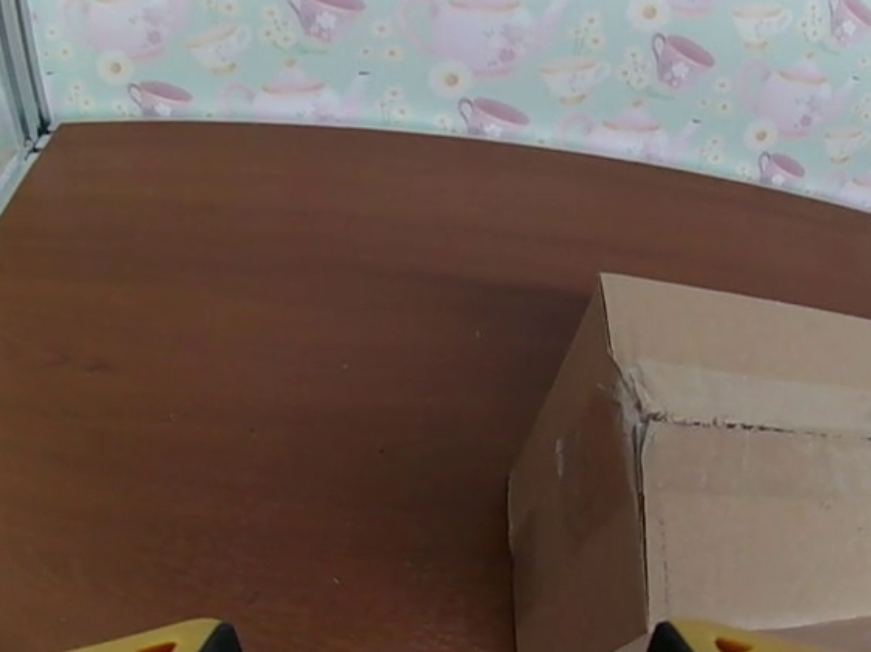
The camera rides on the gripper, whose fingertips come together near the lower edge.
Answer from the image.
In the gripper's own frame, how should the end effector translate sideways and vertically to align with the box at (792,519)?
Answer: You'd move 10.8 cm right and 5.4 cm down.
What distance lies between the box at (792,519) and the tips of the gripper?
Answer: The box at (792,519) is 14.2 cm away.
